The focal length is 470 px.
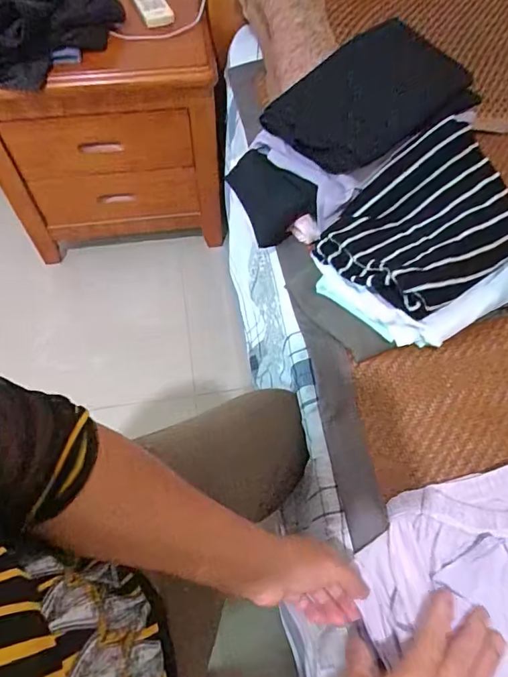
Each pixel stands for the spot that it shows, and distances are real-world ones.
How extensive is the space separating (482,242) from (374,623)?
16.58 inches

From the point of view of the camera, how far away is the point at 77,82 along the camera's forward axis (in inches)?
32.86

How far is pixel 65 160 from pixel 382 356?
0.788 m

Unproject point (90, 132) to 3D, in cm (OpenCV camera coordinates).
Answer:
(-32.0, -40.3, 92.1)

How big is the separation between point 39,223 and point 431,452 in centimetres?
102.5

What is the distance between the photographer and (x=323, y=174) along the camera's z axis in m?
0.588

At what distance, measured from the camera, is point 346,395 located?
55.9 centimetres

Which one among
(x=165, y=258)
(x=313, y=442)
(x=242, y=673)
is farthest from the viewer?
(x=165, y=258)

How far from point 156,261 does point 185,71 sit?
1.822 feet

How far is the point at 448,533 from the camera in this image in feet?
1.496

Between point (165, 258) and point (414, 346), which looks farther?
point (165, 258)

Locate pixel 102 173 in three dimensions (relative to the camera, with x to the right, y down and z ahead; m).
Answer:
(-0.327, -0.356, 1.020)

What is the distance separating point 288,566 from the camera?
0.394 metres

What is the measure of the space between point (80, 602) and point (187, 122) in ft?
2.844

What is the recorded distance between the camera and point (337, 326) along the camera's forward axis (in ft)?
1.930

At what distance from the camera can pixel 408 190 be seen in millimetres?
576

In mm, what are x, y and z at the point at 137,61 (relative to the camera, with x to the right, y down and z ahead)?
(-204, -484, 822)

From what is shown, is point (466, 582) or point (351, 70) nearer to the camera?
point (466, 582)

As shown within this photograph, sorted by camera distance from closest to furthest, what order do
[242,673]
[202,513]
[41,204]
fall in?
[202,513], [242,673], [41,204]

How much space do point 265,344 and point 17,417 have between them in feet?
1.800

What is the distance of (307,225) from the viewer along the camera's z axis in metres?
0.638

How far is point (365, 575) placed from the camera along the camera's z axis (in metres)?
0.453

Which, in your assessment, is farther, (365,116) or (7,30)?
(7,30)
